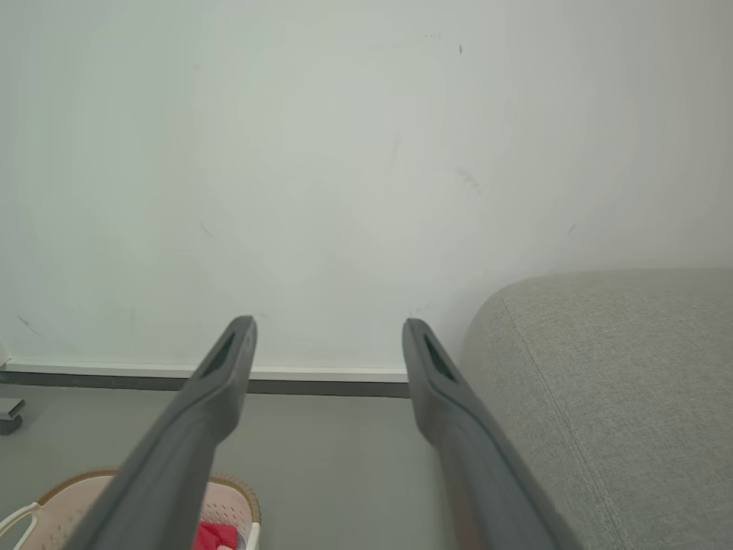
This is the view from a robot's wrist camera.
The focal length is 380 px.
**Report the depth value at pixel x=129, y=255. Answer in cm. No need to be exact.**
65 cm.

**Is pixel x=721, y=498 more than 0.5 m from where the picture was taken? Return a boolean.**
False

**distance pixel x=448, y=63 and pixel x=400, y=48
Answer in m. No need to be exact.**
0.06 m.

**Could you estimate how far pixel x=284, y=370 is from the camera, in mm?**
738 mm.

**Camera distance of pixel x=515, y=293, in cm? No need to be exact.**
46 cm.

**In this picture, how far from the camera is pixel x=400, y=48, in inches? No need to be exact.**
20 in.

